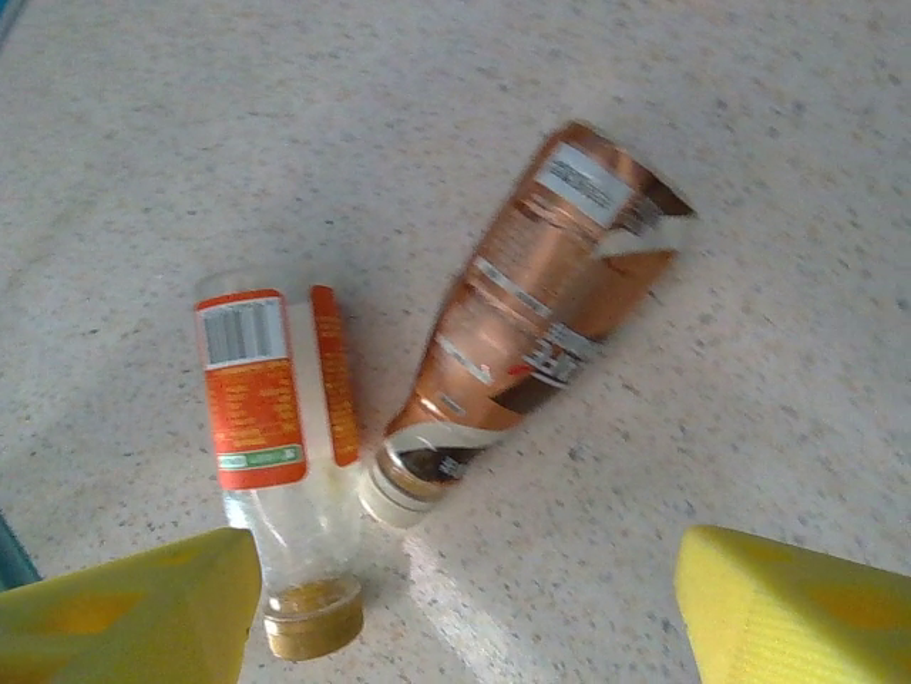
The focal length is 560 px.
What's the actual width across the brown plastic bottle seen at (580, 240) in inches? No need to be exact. 2 inches
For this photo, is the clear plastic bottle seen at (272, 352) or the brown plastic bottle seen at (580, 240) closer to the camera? the brown plastic bottle
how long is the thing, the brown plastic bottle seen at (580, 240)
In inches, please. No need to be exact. 6 inches
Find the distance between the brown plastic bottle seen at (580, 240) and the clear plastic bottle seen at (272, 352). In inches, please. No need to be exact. 5 inches
